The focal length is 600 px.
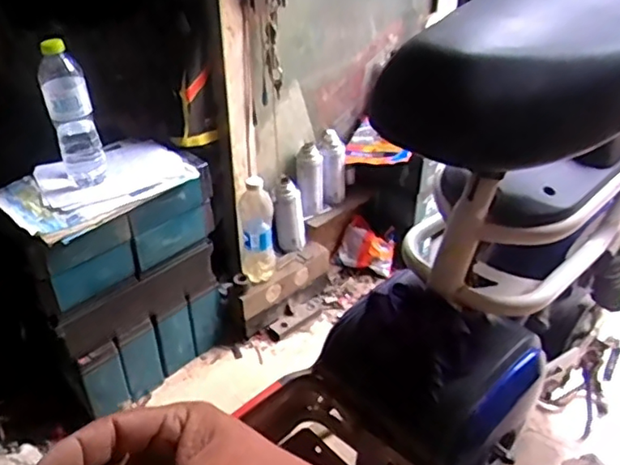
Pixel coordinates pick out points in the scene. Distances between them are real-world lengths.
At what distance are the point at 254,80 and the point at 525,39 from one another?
1.758ft

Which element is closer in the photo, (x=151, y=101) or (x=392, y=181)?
(x=151, y=101)

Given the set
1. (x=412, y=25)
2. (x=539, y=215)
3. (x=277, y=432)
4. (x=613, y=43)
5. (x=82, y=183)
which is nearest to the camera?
(x=613, y=43)

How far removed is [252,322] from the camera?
1245mm

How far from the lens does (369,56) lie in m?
1.40

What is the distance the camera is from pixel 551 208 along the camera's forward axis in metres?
0.67

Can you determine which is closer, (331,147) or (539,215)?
(539,215)

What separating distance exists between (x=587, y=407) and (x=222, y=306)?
27.89 inches

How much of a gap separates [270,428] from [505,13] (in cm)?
62.6

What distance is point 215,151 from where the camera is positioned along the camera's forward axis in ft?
3.79

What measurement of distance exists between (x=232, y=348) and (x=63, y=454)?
970 mm

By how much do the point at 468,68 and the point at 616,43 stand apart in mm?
172

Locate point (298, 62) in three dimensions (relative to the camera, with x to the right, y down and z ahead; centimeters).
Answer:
(-2.4, -34.4, 122.6)

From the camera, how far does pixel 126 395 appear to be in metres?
1.09

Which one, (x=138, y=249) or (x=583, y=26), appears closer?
(x=583, y=26)

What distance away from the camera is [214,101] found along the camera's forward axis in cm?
107.4

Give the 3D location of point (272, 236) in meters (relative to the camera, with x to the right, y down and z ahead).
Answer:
(-0.077, 0.007, 1.230)

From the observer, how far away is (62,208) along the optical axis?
89.4 centimetres

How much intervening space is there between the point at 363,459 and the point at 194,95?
644 millimetres

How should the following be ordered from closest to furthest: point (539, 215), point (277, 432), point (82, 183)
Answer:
point (539, 215) → point (277, 432) → point (82, 183)

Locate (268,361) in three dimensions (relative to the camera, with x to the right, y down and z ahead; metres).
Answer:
(-0.085, 0.263, 1.228)

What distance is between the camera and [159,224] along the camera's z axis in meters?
1.00

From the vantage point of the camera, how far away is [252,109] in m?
1.13
